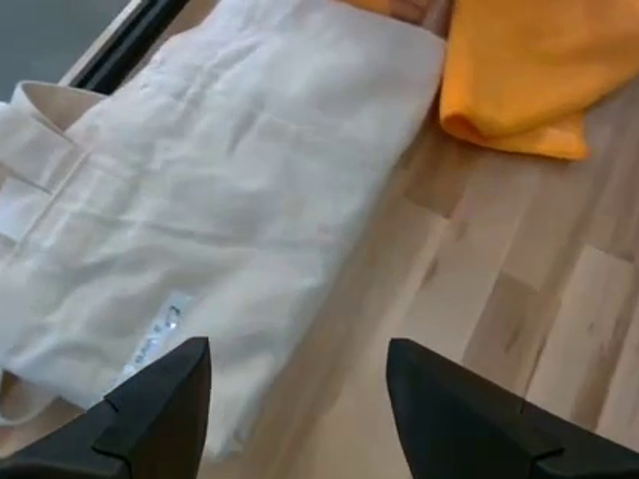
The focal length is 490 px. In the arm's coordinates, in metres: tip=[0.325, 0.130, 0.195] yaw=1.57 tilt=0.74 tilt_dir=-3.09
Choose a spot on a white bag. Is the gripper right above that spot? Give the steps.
White bag: at (227, 198)
Spot straight below the gripper: (293, 438)
Offset right in the image ≈ -0.038 m
Offset up in the image ≈ 0.141 m
Image right, in the arm's axes = (cos(yaw), sin(yaw)) = (cos(1.57), sin(1.57)) = (0.001, 1.000)
Image up, in the arm's axes = (-sin(yaw), cos(yaw)) = (-1.000, 0.001)
Move = offset right × image right + offset up × image up = -0.038 × (0.001, 1.000) + 0.141 × (-1.000, 0.001) = (-0.141, -0.038) m
Target = tip + move = (0.325, 0.130) + (-0.141, -0.038) = (0.184, 0.092) m
Length of the move = √((-0.141)² + (-0.038)²) = 0.146 m
Lined up (within 0.02 m)? 0.146 ≥ 0.02, so no
